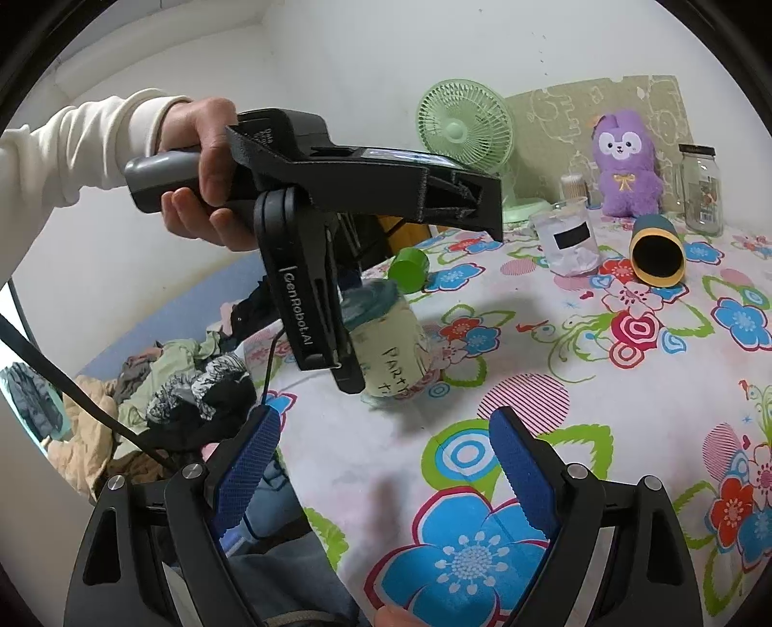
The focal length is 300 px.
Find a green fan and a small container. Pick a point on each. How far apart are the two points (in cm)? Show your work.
Green fan: pixel (462, 118), depth ≈ 44.5 cm
Small container: pixel (390, 340), depth ≈ 19.5 cm
Gap across the image ≈ 43.2 cm
Depth gap = 44.5 - 19.5 = 25.0 cm
Total distance = sqrt(gap across the image^2 + depth gap^2) = sqrt(43.2^2 + 25.0^2) = 49.9 cm
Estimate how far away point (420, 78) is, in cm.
64.4
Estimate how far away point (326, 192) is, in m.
0.107
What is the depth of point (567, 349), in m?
0.195
